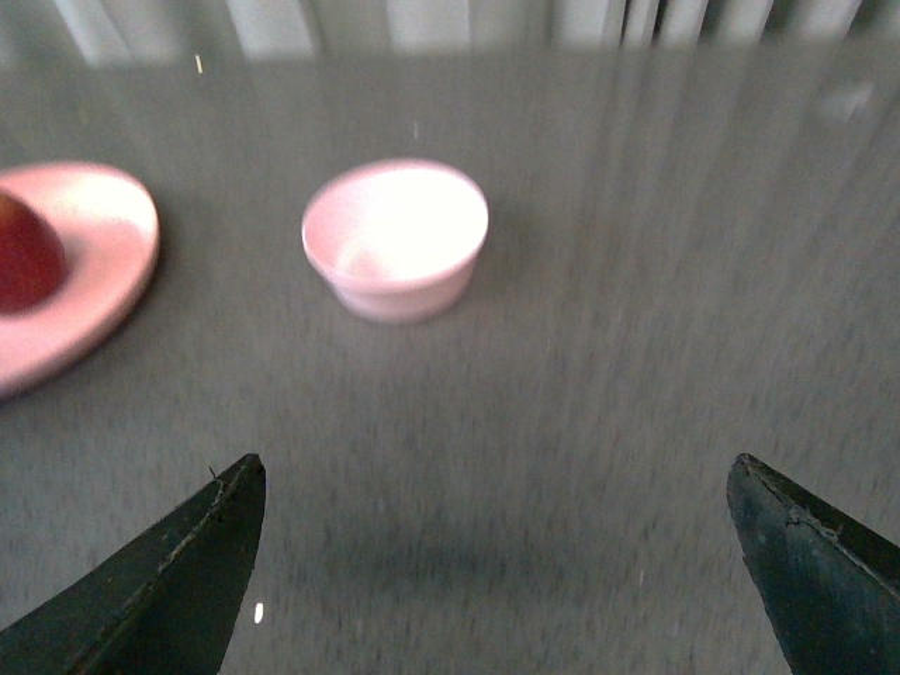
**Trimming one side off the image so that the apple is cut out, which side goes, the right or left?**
left

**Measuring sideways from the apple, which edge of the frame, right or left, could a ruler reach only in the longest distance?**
right

